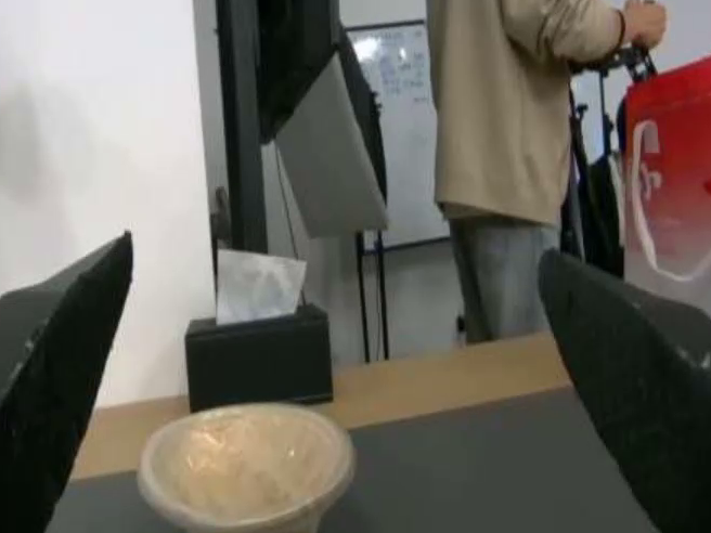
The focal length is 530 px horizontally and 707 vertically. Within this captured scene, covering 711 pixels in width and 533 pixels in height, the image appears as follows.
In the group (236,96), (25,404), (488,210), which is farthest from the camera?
(488,210)

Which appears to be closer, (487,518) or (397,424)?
(487,518)

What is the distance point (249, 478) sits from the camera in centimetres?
44.7

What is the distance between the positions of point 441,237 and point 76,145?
2502 mm

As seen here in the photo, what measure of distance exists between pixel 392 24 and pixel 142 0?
2460mm

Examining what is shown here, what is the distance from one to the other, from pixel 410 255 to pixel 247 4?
2.186 m

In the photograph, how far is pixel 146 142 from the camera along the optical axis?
0.824 metres

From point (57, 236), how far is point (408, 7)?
2.693 meters

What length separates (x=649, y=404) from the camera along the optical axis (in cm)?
9.3

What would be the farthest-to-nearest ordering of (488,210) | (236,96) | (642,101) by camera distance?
(488,210), (236,96), (642,101)

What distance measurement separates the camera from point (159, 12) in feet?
2.693

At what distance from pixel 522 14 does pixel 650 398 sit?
134.9cm

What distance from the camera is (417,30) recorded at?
3.006 m

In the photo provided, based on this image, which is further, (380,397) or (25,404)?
(380,397)

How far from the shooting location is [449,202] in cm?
142.2

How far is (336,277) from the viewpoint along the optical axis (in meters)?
3.098

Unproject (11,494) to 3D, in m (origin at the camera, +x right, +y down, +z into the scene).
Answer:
(-0.052, 0.026, 0.074)

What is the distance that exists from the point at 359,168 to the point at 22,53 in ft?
4.117

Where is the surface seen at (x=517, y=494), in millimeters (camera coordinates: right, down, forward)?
(143, 153, 486)

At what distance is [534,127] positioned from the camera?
1.374 m

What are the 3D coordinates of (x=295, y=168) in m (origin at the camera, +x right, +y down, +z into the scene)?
(-0.250, -0.302, 2.140)

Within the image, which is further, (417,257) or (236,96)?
(417,257)

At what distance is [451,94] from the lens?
4.694 ft
